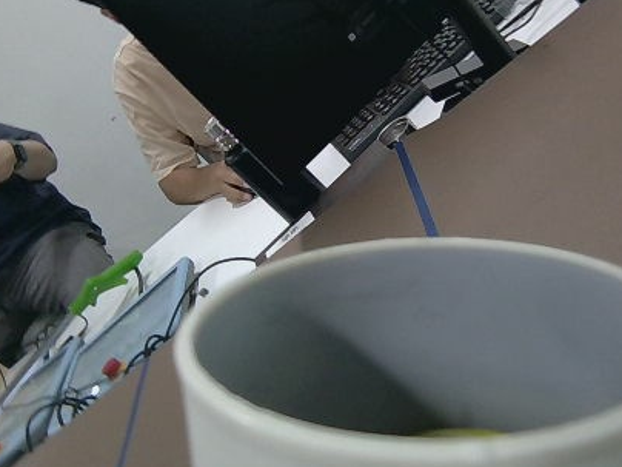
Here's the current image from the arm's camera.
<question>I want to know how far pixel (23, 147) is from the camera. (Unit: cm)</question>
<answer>about 188.1 cm</answer>
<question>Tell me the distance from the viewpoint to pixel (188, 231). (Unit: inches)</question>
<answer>about 58.5 in</answer>
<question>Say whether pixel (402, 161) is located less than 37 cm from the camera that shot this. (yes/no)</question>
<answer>no</answer>
